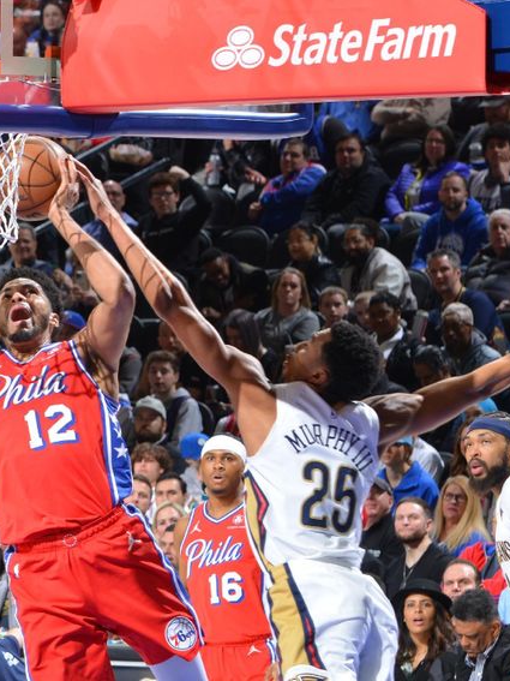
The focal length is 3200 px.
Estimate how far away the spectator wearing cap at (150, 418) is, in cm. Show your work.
Edges: (147, 395), (147, 443)
Actual span ~ 30.1 cm
Span in pixels = 443 - 395 = 48 px
Distance = focal length * actual span / span in pixels = 3200 * 30.1 / 48 = 2006.7 cm
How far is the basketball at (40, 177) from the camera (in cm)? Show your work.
Edges: (45, 137), (34, 219)
Actual span ~ 32.3 cm
Span in pixels = sqrt((45 - 34)**2 + (219 - 137)**2) = 83 px
Distance = focal length * actual span / span in pixels = 3200 * 32.3 / 83 = 1245.3 cm
